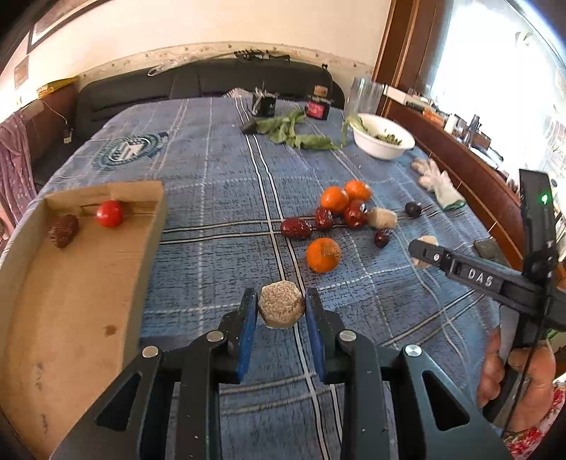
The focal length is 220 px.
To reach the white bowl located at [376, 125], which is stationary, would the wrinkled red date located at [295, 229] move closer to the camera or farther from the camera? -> farther
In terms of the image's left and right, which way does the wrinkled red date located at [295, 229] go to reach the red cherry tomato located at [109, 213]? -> left
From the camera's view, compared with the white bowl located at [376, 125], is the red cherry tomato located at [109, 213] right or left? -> left
